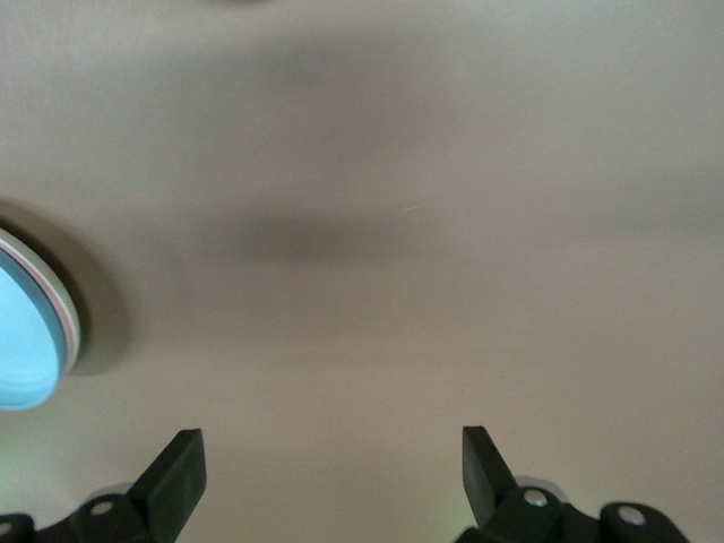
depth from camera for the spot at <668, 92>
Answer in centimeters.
Close to 25.6 cm.
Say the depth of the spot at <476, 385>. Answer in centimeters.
Approximately 38.8 cm.
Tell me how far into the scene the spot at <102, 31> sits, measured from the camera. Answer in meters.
Around 0.285 m.
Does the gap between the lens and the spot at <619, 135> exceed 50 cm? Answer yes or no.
no
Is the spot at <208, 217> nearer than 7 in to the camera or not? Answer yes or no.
no
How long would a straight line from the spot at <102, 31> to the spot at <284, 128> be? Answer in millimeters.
133 mm
